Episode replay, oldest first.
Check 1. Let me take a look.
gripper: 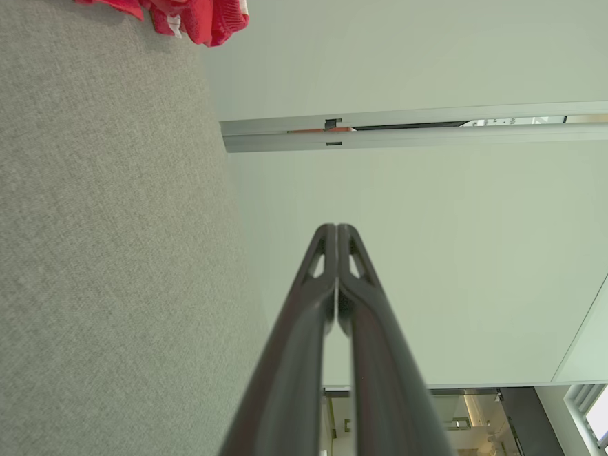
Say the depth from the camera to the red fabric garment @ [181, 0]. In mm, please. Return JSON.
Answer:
{"value_mm": 193}
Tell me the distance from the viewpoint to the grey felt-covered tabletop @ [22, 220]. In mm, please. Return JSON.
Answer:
{"value_mm": 157}
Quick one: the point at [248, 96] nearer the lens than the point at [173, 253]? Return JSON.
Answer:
{"value": false}
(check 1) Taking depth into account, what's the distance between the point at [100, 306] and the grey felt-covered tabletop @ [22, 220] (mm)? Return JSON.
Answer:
{"value_mm": 67}
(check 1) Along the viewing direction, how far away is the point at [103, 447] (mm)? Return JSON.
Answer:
{"value_mm": 204}
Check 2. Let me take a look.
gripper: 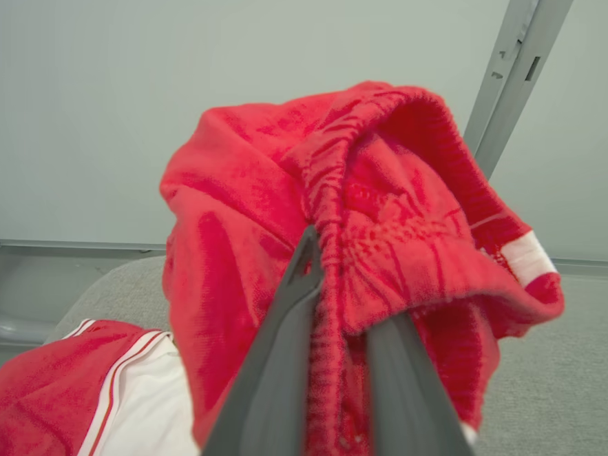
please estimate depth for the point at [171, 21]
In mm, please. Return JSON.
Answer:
{"value_mm": 450}
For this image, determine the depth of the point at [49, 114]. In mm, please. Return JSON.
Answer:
{"value_mm": 581}
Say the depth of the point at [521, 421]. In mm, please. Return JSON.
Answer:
{"value_mm": 237}
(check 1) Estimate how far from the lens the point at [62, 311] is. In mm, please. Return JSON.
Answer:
{"value_mm": 178}
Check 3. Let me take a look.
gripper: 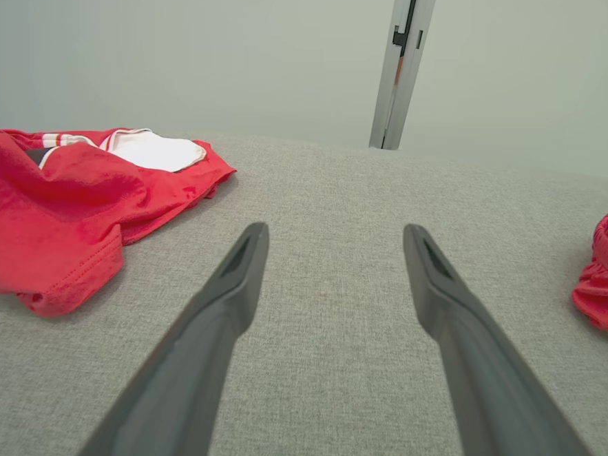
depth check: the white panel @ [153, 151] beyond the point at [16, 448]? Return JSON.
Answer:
{"value": true}
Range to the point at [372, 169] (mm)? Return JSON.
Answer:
{"value_mm": 395}
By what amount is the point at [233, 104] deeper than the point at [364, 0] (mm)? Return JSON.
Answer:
{"value_mm": 136}
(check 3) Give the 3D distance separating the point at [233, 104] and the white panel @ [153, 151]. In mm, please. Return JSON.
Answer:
{"value_mm": 437}
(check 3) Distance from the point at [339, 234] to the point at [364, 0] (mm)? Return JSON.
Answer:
{"value_mm": 573}
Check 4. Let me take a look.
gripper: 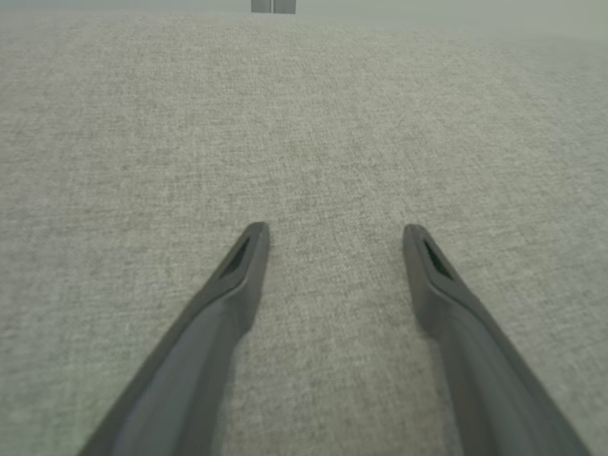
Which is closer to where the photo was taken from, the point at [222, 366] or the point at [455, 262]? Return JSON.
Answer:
{"value": "point at [222, 366]"}
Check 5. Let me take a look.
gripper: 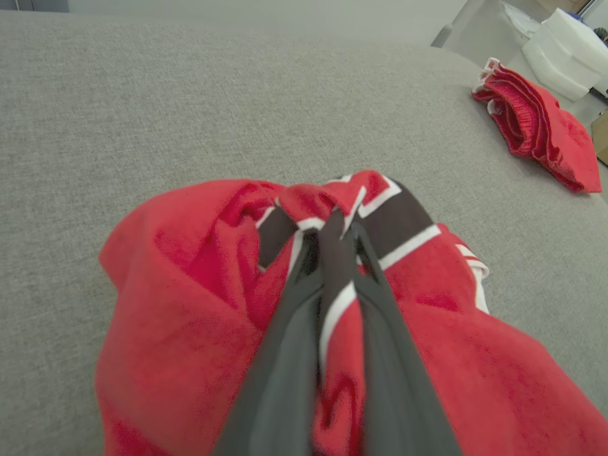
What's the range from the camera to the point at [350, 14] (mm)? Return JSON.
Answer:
{"value_mm": 732}
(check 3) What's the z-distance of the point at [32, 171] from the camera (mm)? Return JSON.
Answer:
{"value_mm": 239}
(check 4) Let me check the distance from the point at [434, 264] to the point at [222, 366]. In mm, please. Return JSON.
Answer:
{"value_mm": 58}
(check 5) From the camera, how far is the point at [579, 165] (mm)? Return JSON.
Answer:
{"value_mm": 363}
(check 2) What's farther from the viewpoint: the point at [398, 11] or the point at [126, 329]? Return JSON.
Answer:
{"value": "point at [398, 11]"}
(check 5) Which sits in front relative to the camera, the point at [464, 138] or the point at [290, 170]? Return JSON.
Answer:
{"value": "point at [290, 170]"}
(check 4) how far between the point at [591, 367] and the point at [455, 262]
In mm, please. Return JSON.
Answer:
{"value_mm": 43}
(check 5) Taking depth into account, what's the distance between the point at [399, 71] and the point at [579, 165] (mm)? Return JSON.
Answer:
{"value_mm": 239}
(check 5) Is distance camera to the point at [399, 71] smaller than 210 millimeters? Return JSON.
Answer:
{"value": false}
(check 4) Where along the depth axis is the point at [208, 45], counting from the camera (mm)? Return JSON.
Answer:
{"value_mm": 186}
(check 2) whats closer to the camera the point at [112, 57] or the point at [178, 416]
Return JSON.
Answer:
{"value": "point at [178, 416]"}
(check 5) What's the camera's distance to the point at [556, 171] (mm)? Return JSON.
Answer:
{"value_mm": 367}
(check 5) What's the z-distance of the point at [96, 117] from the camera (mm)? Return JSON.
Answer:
{"value_mm": 191}
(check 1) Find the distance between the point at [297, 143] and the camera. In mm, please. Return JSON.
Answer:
{"value_mm": 743}
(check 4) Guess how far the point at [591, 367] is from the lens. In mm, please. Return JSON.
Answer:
{"value_mm": 82}
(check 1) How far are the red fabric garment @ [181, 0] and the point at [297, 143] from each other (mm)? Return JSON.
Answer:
{"value_mm": 556}
